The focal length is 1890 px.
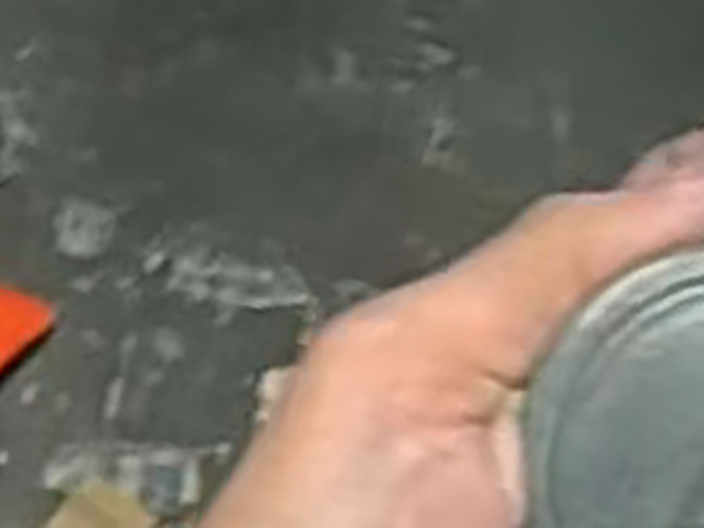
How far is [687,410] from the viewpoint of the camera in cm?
26.6

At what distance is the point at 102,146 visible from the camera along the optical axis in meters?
0.88

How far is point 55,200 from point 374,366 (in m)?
0.63

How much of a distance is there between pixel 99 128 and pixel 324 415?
0.64 metres

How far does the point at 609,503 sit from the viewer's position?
265 mm

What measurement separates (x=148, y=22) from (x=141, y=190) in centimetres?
9.0

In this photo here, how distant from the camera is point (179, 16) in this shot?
2.975 ft

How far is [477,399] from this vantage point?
0.871 ft

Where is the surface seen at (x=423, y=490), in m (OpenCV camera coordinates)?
(0.010, 0.030, 0.253)

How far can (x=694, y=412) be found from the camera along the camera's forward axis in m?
0.27

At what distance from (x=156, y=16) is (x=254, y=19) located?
47 mm

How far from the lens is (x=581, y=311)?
26.8 centimetres

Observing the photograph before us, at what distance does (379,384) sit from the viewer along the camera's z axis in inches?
10.16

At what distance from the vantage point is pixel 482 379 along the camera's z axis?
0.27 meters

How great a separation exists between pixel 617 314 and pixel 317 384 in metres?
0.04

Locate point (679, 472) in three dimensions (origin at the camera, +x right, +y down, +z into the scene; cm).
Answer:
(4.6, 2.9, 26.5)

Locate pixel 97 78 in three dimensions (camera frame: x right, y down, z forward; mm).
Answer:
(-121, -88, 898)

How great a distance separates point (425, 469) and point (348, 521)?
13mm
